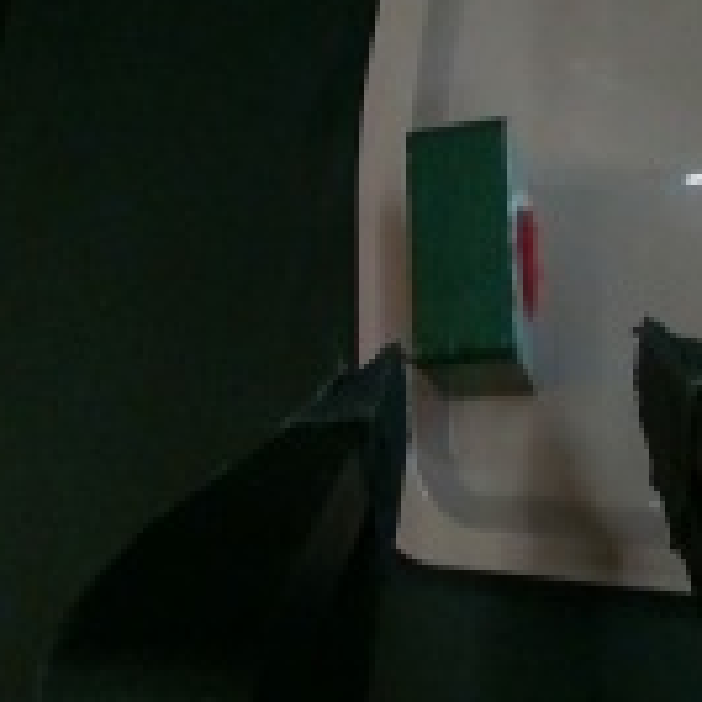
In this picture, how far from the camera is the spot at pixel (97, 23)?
About 9.7 in from the camera.

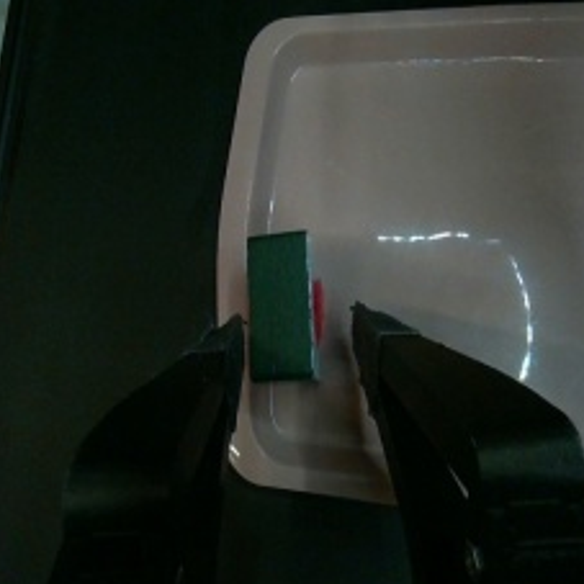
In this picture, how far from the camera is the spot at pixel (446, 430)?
About 3.2 in from the camera.

